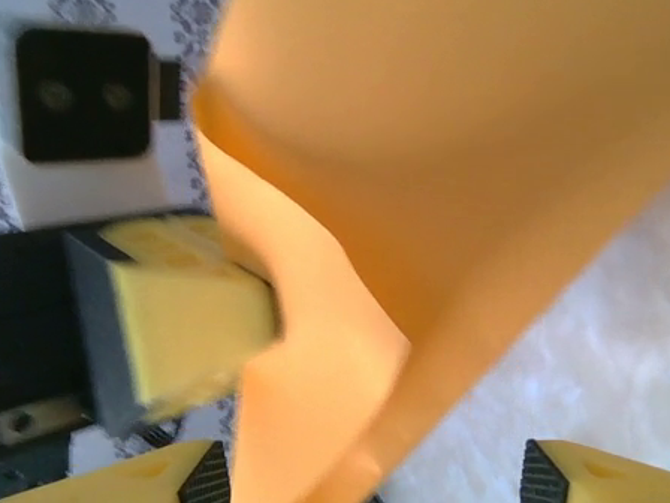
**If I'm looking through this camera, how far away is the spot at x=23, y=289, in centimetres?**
Roughly 17.5 centimeters

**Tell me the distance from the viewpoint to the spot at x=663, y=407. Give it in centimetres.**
Roughly 19.7 centimeters

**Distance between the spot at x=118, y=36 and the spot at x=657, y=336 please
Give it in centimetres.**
Roughly 20.4 centimeters

